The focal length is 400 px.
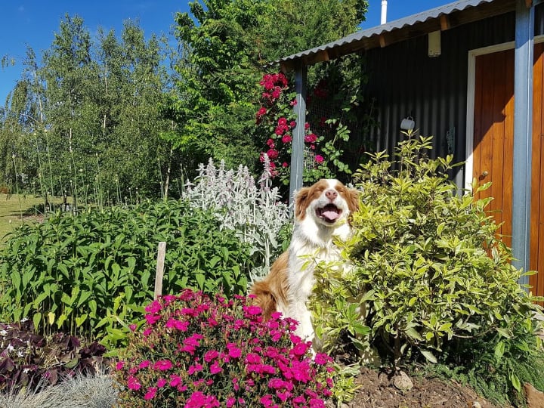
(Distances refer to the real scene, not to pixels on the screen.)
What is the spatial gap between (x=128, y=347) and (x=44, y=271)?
1171 mm

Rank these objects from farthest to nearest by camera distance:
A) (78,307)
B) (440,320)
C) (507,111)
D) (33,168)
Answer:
(33,168)
(507,111)
(78,307)
(440,320)

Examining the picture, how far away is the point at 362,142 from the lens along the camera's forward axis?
5.90 m

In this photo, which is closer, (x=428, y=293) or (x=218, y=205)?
(x=428, y=293)

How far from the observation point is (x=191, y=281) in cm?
322

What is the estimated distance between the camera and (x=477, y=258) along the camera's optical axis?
2.36 meters

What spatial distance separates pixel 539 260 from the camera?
13.3ft

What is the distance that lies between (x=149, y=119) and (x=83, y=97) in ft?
20.9

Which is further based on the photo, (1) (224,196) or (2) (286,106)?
(2) (286,106)

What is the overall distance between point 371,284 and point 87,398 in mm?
1829

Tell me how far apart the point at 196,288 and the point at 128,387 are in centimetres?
127

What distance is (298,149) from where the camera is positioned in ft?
17.2

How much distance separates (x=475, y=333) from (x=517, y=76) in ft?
7.24

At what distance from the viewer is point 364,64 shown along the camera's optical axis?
19.4 ft

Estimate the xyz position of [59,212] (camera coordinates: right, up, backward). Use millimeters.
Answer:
(-1821, -74, -3398)

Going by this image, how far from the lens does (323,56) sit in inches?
189

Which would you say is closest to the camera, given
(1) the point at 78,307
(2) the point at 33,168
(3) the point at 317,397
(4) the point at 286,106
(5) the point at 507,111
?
(3) the point at 317,397

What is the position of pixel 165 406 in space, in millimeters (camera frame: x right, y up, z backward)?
(-472, -902, -1765)

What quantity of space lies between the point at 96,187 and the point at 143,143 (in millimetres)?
5056

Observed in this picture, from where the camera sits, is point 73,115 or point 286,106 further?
point 73,115

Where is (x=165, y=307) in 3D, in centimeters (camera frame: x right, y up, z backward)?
(-58, -56, -215)

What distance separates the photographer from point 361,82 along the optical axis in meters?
5.83

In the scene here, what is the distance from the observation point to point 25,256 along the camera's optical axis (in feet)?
10.1
